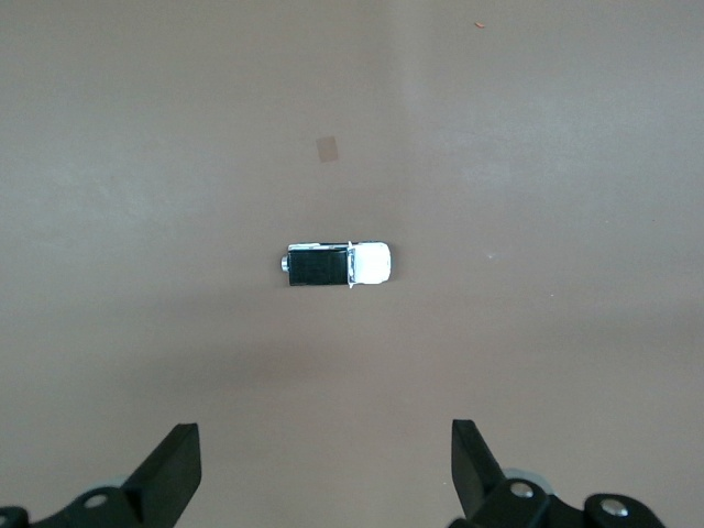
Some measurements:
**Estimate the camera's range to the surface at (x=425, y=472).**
approx. 58.2 centimetres

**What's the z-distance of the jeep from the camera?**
approx. 51.5 centimetres

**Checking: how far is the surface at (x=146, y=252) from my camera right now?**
approx. 55.6 centimetres

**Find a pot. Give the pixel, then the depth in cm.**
I'd need a view that shows the pot, and this one doesn't.

